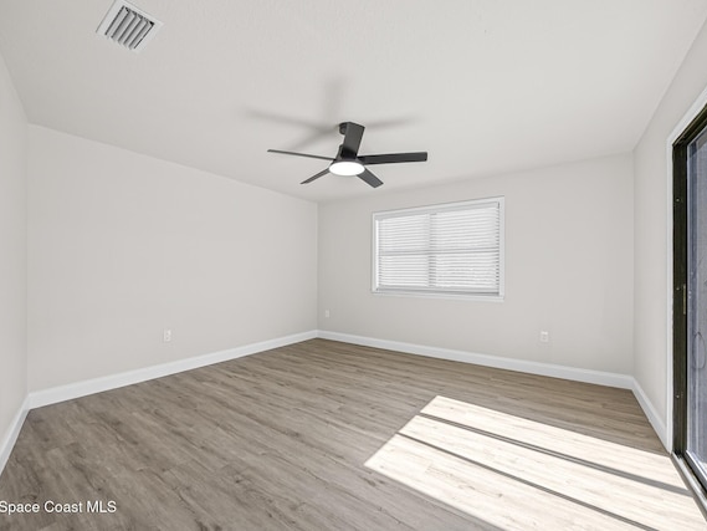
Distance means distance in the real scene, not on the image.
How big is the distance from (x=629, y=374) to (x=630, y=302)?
0.74 metres

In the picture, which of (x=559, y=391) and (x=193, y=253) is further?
(x=193, y=253)

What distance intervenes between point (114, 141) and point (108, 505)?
10.1 feet

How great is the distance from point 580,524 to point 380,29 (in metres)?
2.63

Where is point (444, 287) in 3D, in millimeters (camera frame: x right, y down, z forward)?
(1273, 315, 4677)

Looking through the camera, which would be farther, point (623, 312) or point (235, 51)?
point (623, 312)

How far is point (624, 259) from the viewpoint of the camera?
3.50 m

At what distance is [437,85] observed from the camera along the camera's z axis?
2211 millimetres

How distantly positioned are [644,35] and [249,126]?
2.65 metres

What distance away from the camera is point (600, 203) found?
361 cm

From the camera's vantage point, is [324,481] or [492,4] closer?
[492,4]

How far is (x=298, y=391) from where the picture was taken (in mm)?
3291

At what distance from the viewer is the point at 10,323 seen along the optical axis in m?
2.20

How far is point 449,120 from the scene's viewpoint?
2719 mm

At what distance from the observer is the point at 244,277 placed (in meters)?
4.64

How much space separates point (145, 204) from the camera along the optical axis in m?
3.58

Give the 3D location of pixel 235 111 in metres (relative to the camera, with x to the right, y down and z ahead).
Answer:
(-0.94, -1.22, 2.56)

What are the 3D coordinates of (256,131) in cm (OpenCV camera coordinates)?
(-87, -120, 291)

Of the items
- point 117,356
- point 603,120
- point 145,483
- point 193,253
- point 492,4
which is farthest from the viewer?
point 193,253

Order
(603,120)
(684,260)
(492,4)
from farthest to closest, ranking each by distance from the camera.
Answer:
1. (603,120)
2. (684,260)
3. (492,4)

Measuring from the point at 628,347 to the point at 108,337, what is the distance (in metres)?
5.35

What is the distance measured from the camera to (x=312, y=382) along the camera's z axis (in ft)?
11.7

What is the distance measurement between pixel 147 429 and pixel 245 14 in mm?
2808
